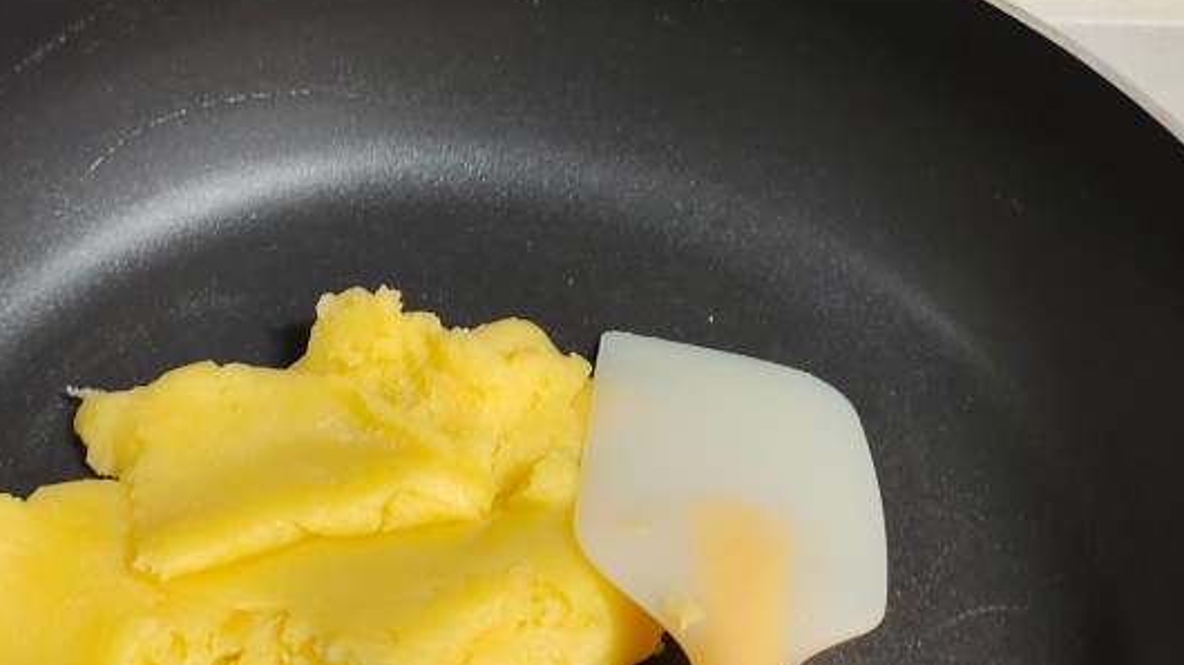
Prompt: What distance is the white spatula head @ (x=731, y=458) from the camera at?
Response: About 396 mm

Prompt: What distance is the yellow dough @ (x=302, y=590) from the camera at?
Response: About 369 mm

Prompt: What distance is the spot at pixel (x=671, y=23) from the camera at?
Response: About 450 mm

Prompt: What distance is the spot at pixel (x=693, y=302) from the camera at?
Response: About 438 mm

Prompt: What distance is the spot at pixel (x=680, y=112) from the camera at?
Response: About 454 mm

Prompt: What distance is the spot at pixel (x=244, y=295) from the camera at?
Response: About 437 mm

